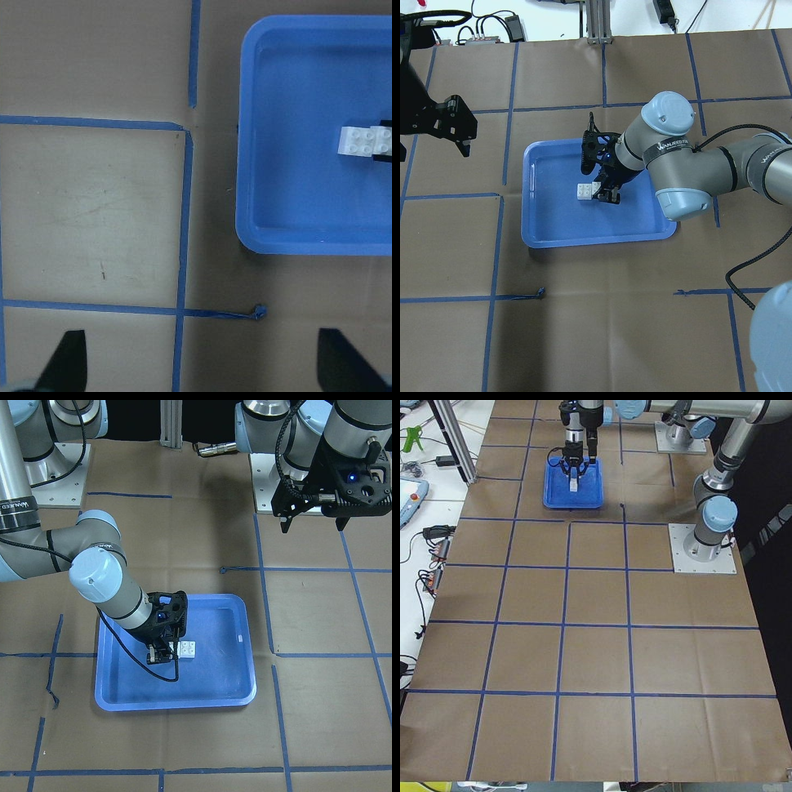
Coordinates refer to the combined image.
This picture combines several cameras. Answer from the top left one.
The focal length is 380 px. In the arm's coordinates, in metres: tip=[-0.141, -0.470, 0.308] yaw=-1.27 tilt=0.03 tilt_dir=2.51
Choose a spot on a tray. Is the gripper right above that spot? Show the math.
Tray: at (303, 204)
Spot straight below the gripper: (192, 210)
Error right in the picture ≈ 0.138 m
Error up in the picture ≈ 0.005 m
Picture right, in the arm's axes = (cos(yaw), sin(yaw)) = (cos(-1.27), sin(-1.27)) = (0.296, -0.955)
Picture up, in the arm's axes = (-sin(yaw), cos(yaw)) = (0.955, 0.296)
Move = error right · picture right + error up · picture up = 0.138 · (0.296, -0.955) + 0.005 · (0.955, 0.296) = (0.046, -0.130) m
New position = tip + move = (-0.141, -0.470) + (0.046, -0.130) = (-0.095, -0.600) m
Length of the move = √(0.046² + (-0.130)²) = 0.138 m
Lined up (within 0.02 m)? 0.138 ≥ 0.02, so no
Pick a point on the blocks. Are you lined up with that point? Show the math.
Blocks: at (371, 141)
Spot straight below the gripper: (192, 210)
Error right in the picture ≈ 0.206 m
Error up in the picture ≈ 0.081 m
Picture right, in the arm's axes = (cos(yaw), sin(yaw)) = (cos(-1.27), sin(-1.27)) = (0.296, -0.955)
Picture up, in the arm's axes = (-sin(yaw), cos(yaw)) = (0.955, 0.296)
Move = error right · picture right + error up · picture up = 0.206 · (0.296, -0.955) + 0.081 · (0.955, 0.296) = (0.138, -0.173) m
New position = tip + move = (-0.141, -0.470) + (0.138, -0.173) = (-0.003, -0.643) m
Length of the move = √(0.138² + (-0.173)²) = 0.221 m
Lined up (within 0.02 m)? 0.221 ≥ 0.02, so no
